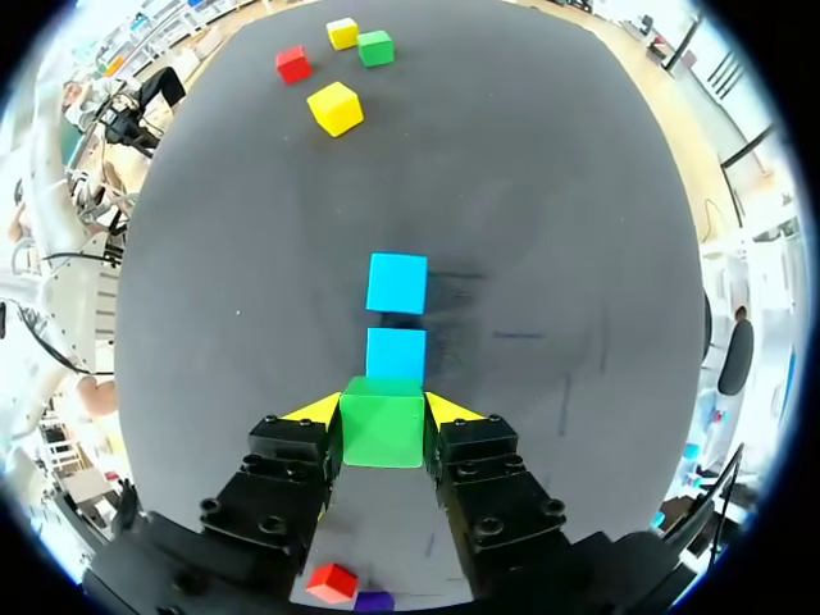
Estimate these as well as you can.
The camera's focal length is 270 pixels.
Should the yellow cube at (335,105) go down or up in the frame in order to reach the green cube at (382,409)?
down

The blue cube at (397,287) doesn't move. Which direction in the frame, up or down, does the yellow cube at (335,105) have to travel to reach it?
down

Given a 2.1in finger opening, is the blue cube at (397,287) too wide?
no

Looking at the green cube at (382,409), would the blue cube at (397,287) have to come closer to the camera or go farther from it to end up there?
closer

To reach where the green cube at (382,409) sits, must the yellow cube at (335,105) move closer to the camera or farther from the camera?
closer

